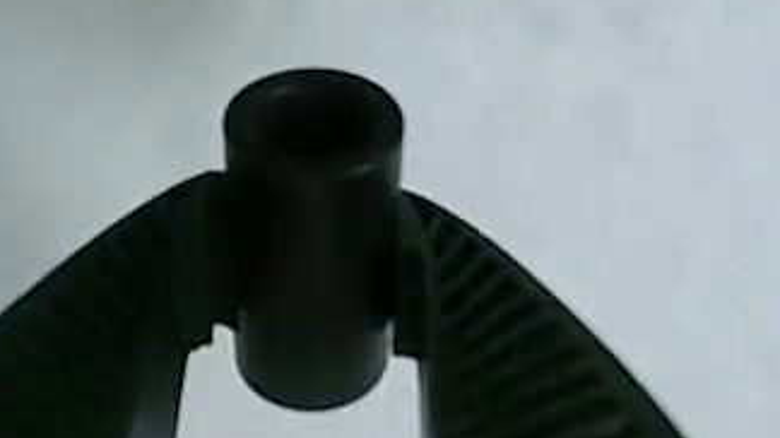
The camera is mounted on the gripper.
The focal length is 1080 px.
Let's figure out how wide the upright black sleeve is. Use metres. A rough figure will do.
Looks like 0.02 m.
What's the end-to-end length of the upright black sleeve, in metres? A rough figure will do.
close to 0.04 m
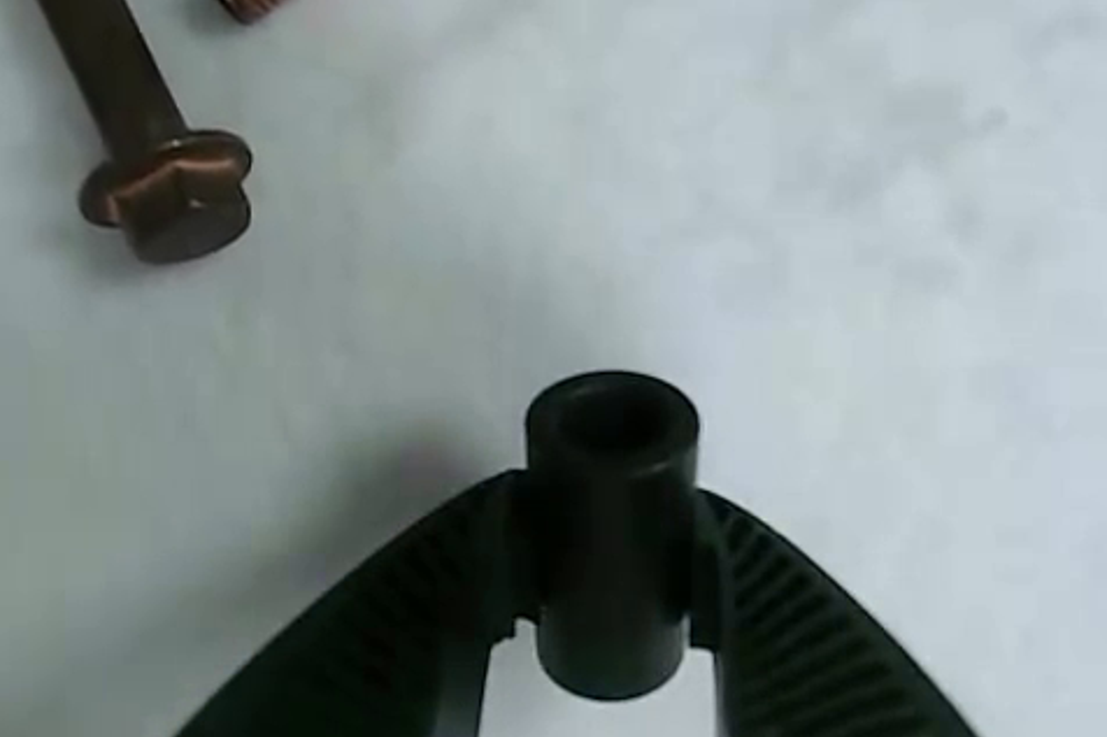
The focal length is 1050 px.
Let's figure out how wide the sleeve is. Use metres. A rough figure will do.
Looks like 0.02 m.
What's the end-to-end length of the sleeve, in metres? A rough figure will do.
close to 0.04 m
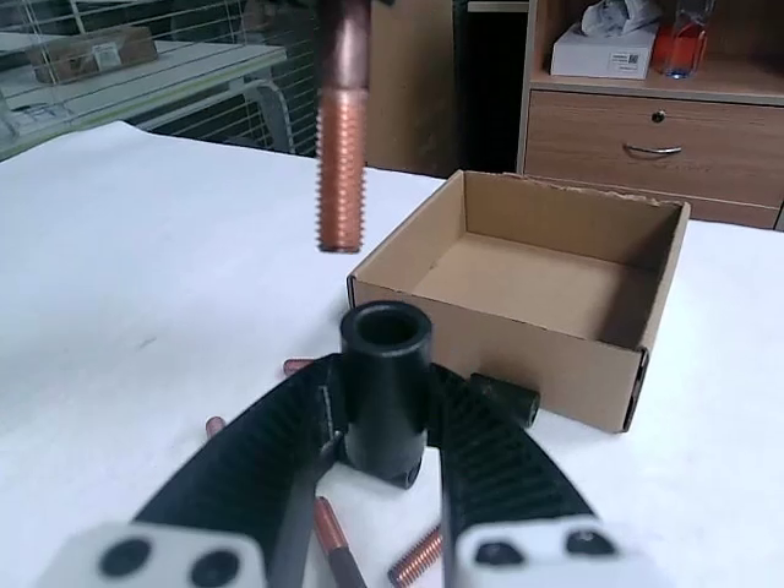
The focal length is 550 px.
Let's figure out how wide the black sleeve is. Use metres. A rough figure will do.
Looks like 0.02 m.
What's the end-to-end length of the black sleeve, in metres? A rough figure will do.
close to 0.05 m
